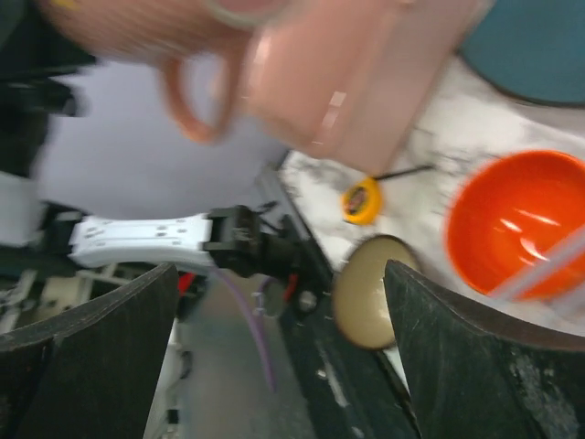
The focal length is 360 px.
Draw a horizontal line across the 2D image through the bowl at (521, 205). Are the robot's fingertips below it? yep
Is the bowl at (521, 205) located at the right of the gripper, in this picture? yep
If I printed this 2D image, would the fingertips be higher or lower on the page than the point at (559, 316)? higher
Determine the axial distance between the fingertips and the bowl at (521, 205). approx. 11.0 cm
